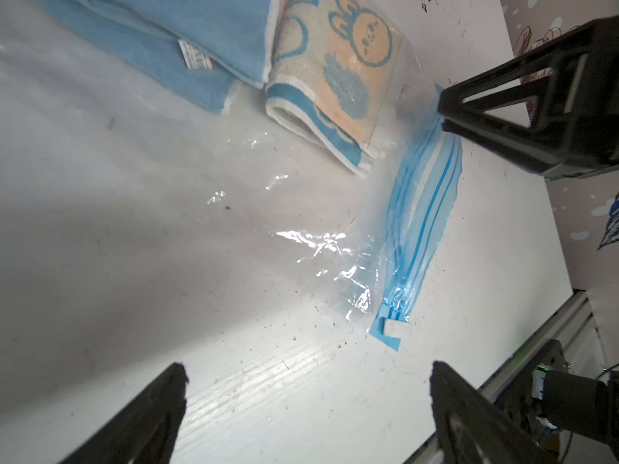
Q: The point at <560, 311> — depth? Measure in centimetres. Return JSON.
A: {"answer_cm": 47}
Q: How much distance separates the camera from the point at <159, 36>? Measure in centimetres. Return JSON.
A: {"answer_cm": 17}
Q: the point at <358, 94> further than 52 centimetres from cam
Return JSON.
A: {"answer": false}
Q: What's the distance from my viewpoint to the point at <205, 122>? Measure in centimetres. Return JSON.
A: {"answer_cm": 18}
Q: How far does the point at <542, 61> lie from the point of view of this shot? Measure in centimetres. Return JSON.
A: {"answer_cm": 15}
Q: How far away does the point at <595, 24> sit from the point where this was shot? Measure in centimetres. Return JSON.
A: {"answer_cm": 13}
